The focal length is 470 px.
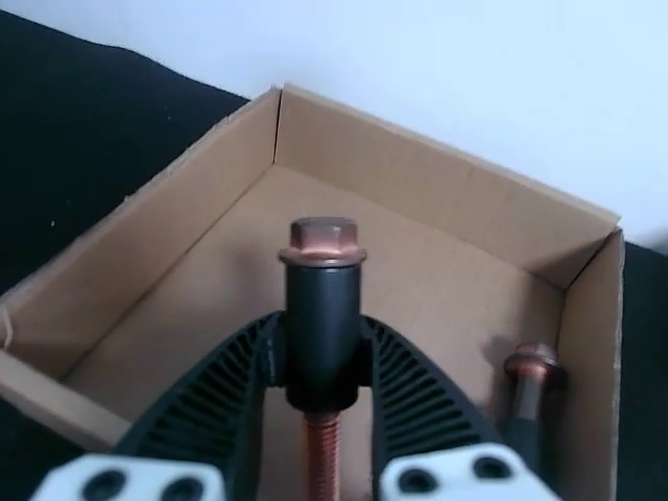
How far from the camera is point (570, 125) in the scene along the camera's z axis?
21.9 centimetres

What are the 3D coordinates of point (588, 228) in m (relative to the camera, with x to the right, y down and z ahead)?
(0.094, -0.009, 0.184)

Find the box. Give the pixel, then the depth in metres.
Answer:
(438, 177), 0.201 metres

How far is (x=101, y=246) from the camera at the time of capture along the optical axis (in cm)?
14.6

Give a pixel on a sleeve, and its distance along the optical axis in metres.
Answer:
(321, 314), 0.111 metres

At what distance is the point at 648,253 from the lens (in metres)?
0.23

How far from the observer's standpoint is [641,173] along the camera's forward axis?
22.0 centimetres

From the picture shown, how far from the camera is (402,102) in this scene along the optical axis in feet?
0.80

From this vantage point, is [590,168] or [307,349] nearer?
[307,349]

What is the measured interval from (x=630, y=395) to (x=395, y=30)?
184 millimetres

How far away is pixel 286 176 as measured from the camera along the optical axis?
0.23m

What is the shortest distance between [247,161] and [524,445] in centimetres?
15.4

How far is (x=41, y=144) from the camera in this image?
22.3cm

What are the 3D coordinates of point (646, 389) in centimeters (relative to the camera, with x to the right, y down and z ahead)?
(11.6, 5.4, 18.2)

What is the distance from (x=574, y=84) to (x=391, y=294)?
0.402 ft

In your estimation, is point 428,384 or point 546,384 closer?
point 428,384

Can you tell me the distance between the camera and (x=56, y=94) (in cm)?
24.9

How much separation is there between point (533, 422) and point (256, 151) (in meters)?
0.15

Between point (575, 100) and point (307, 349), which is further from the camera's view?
point (575, 100)
